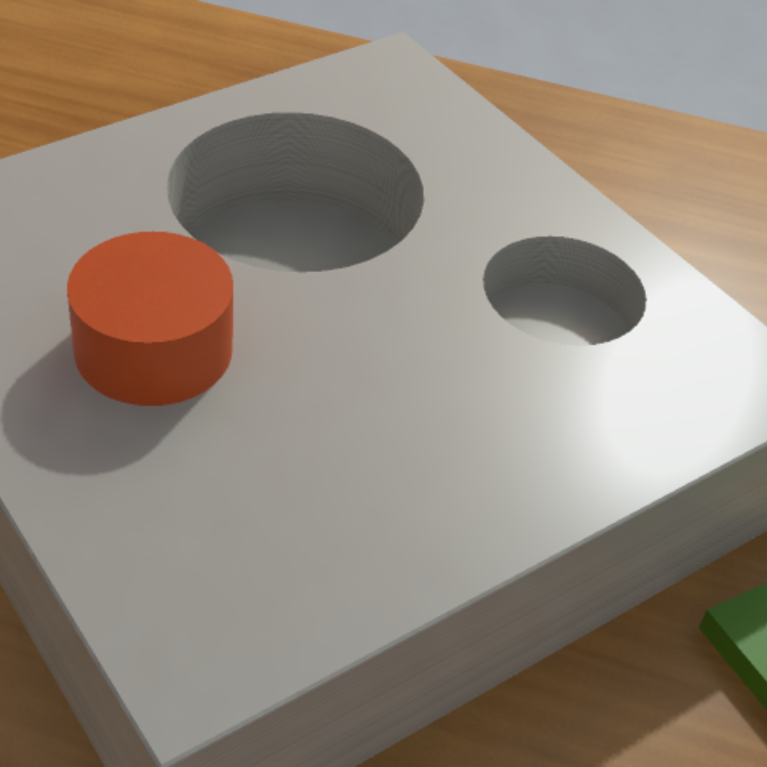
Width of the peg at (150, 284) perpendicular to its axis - 3 cm
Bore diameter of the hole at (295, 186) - 5 cm
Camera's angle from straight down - 44°
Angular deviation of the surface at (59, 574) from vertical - 90°
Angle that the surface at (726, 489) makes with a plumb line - 0°
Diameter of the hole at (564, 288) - 3 cm
